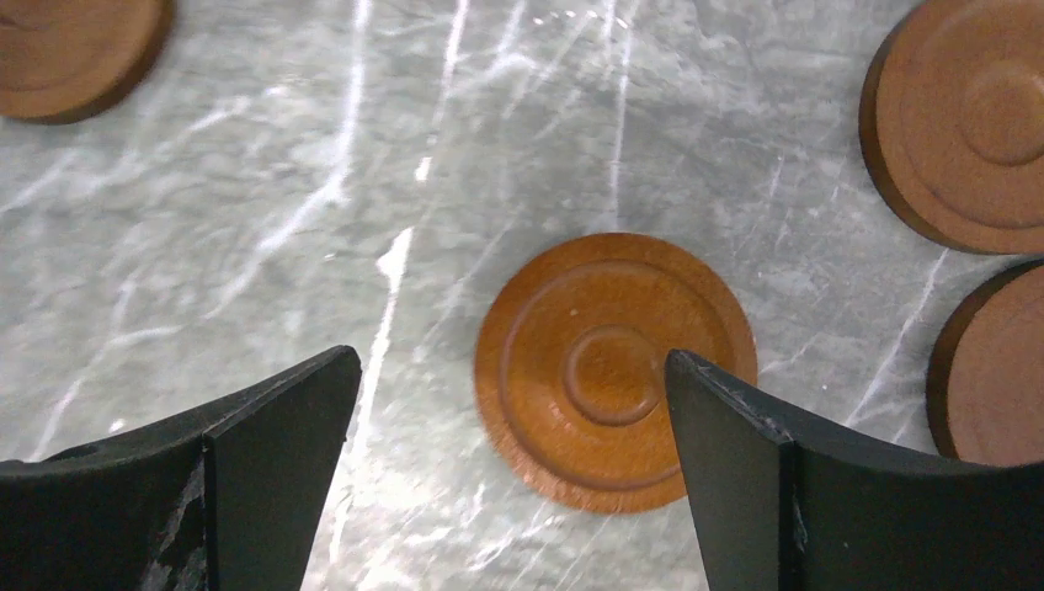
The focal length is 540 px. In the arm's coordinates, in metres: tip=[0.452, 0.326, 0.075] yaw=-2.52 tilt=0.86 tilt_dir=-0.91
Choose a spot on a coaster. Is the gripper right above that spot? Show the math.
Coaster: pixel (614, 301)
Where the gripper would land: (525, 339)
Gap right in the image ≈ 0.035 m
Gap up in the image ≈ 0.015 m
Image right, in the arm's axes = (cos(yaw), sin(yaw)) = (cos(-2.52), sin(-2.52)) = (-0.813, -0.582)
Image up, in the arm's axes = (-sin(yaw), cos(yaw)) = (0.582, -0.813)
Move = gap right · image right + gap up · image up = 0.035 · (-0.813, -0.582) + 0.015 · (0.582, -0.813) = (-0.020, -0.033) m
Goal = tip + move = (0.452, 0.326) + (-0.020, -0.033) = (0.432, 0.293) m
Length of the move = √((-0.020)² + (-0.033)²) = 0.039 m
Lined up (within 0.02 m)? 0.039 ≥ 0.02, so no
